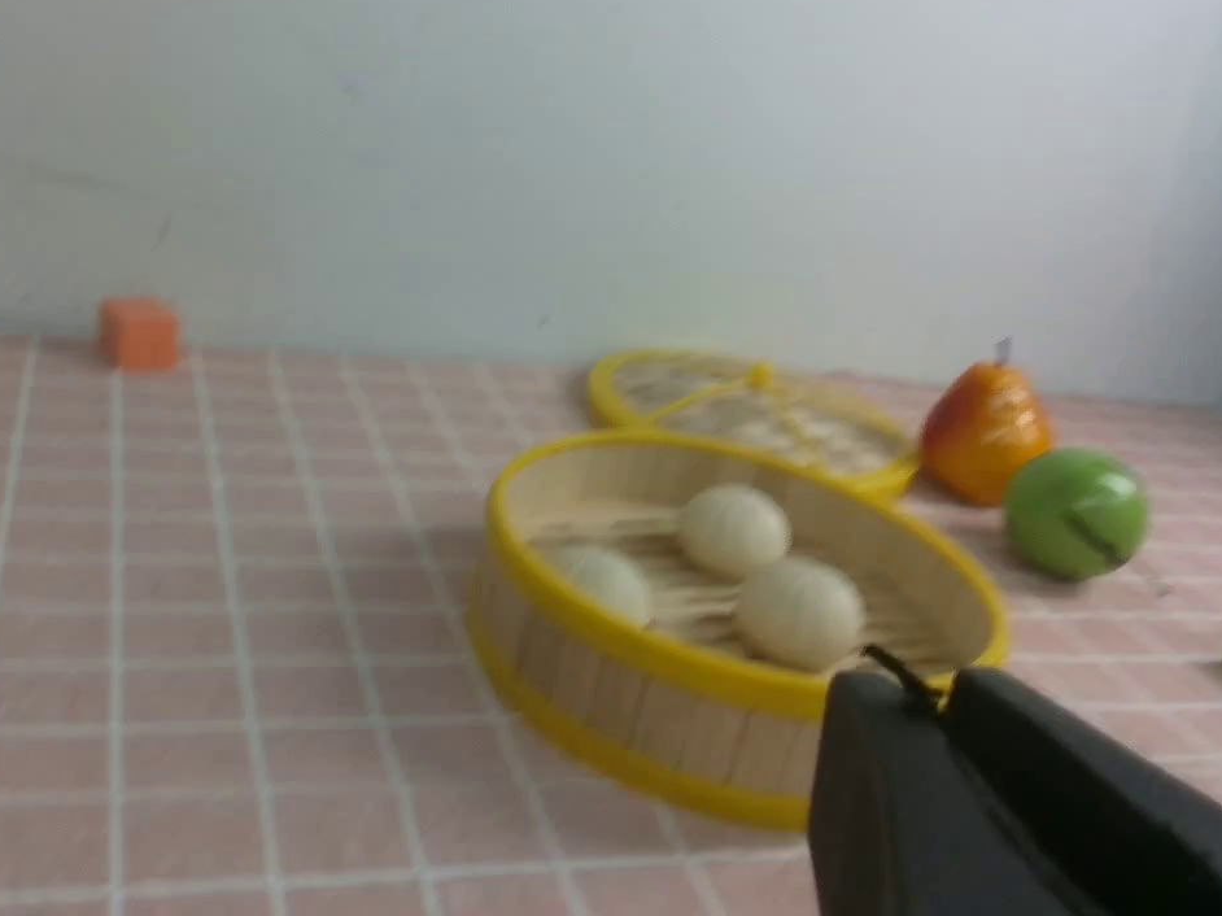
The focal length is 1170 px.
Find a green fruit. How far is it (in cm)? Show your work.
Position in the image: (1076, 502)
Edges: (1076, 449), (1076, 580)
Size in pixels = 580 - 449 = 131 px
True size ≈ 7.4 cm
Distance from the camera = focal length · true size / size in pixels = 1170 · 7.4 / 131 = 66.1 cm
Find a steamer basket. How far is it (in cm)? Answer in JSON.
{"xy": [684, 716], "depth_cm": 43.0}
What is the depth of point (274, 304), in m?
0.81
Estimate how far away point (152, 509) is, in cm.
57.5
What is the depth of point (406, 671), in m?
0.49
